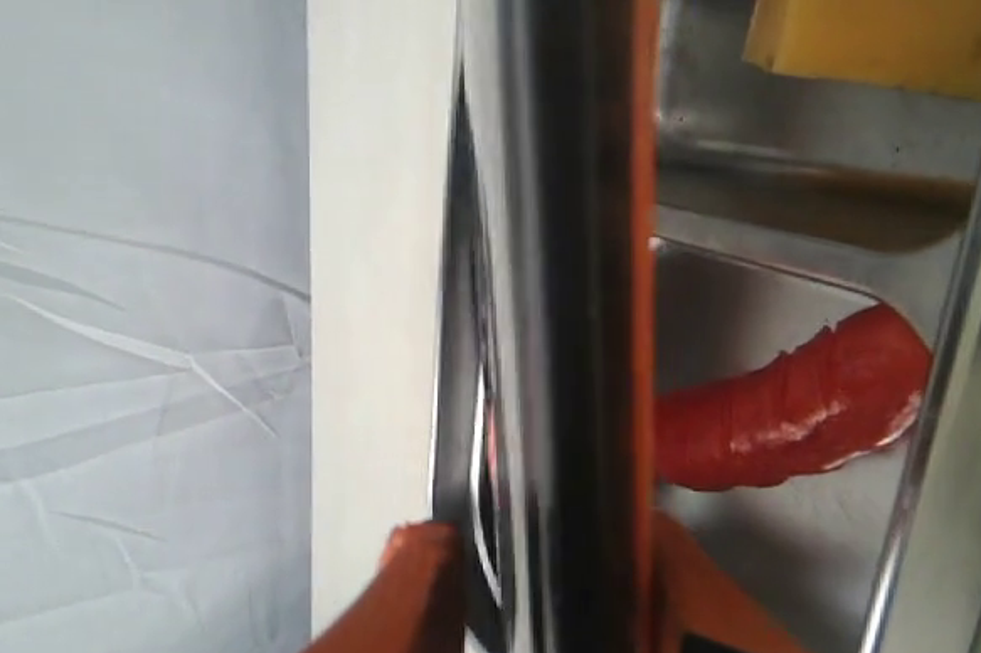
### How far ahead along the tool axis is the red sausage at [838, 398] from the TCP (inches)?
Around 2.4 inches

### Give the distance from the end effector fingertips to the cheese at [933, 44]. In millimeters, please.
Around 122 millimeters

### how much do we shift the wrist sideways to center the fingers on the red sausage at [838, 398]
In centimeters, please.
6.2 centimeters to the right

